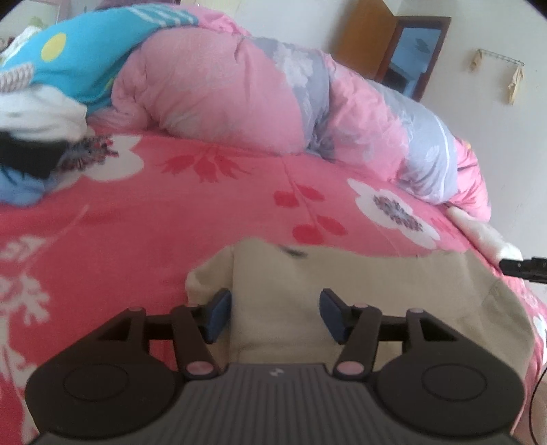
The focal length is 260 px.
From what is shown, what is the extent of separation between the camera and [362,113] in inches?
20.07

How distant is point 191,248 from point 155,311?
7.8cm

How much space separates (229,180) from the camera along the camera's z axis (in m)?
0.360

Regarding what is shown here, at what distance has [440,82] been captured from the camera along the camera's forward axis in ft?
5.026

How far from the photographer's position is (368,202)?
501 millimetres

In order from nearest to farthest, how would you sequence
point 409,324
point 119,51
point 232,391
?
point 232,391 < point 409,324 < point 119,51

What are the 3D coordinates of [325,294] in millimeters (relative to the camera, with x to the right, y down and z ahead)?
(27, 32, 130)

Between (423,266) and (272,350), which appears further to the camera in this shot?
(423,266)

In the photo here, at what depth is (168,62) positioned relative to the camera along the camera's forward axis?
1.084 feet

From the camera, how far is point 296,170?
0.486 metres

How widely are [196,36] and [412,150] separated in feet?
1.824

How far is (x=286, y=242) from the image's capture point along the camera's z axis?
28.0 centimetres

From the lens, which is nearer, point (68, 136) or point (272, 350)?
point (272, 350)

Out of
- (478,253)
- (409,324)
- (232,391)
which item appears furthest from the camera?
(478,253)

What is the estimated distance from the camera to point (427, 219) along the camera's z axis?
1.908 feet

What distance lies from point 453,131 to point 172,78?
197.7 centimetres

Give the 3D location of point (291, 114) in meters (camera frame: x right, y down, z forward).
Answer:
(0.034, -0.242, 0.479)

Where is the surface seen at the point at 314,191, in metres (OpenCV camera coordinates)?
(0.068, -0.074, 0.437)

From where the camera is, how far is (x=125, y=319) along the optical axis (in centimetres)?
8.3

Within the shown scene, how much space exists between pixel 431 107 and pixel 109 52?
2.252 meters

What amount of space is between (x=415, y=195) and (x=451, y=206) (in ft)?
0.532

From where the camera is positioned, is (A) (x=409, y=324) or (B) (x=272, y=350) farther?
(B) (x=272, y=350)

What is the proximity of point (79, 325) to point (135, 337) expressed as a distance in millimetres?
86
